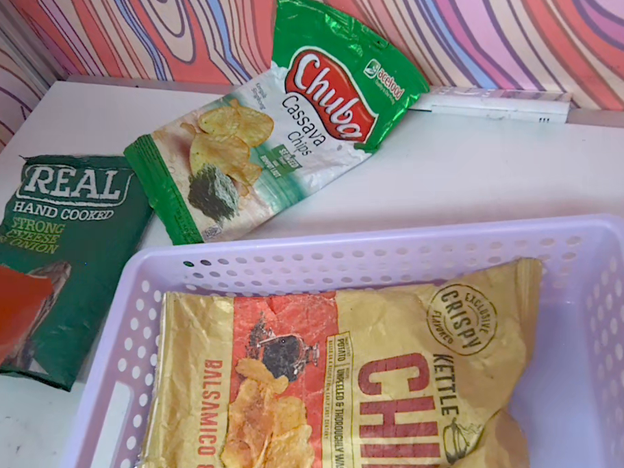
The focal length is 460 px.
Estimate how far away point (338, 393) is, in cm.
31.9
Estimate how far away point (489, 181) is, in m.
0.402
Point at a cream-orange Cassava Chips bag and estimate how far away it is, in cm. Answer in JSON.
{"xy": [335, 438], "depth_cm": 30.6}
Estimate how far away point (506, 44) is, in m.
0.416
